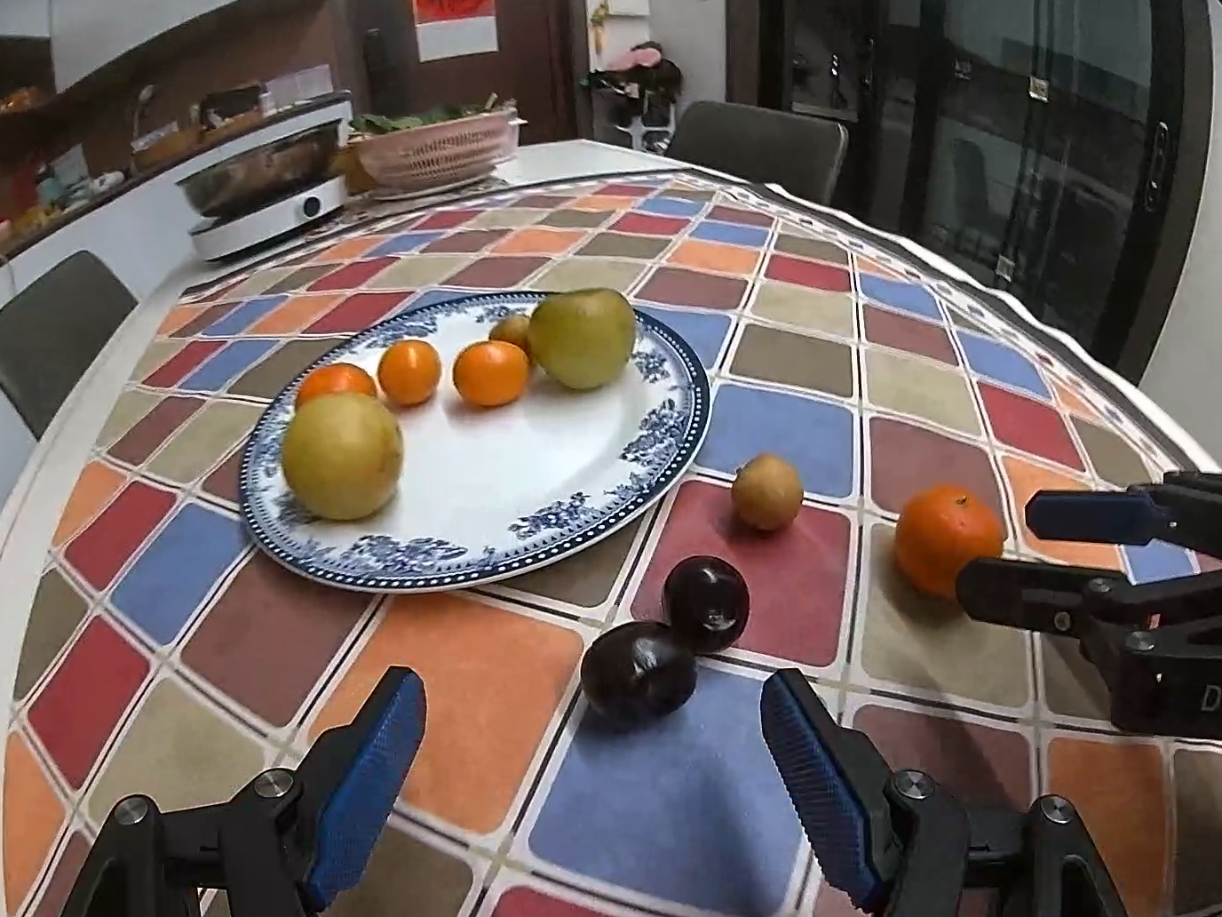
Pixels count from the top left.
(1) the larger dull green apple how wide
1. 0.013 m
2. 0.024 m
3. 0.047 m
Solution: 3.
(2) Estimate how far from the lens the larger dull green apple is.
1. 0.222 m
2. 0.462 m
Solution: 1.
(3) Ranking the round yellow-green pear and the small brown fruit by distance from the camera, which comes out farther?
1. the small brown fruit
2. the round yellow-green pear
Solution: 1.
